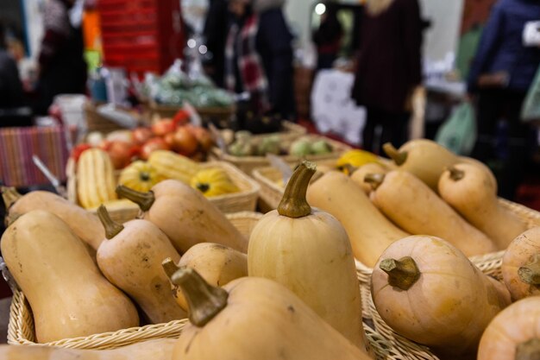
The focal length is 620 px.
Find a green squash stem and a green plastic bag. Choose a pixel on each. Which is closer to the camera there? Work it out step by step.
Green squash stem: at (199, 296), depth ≈ 53.6 cm
Green plastic bag: at (459, 130), depth ≈ 257.0 cm
Compare the depths: 53.6 < 257.0
Closer: green squash stem
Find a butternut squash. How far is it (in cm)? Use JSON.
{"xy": [308, 256], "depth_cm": 61.2}
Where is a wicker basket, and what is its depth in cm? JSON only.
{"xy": [113, 337], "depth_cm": 66.2}
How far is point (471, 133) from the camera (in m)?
2.545
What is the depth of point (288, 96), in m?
2.643
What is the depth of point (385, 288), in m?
0.674
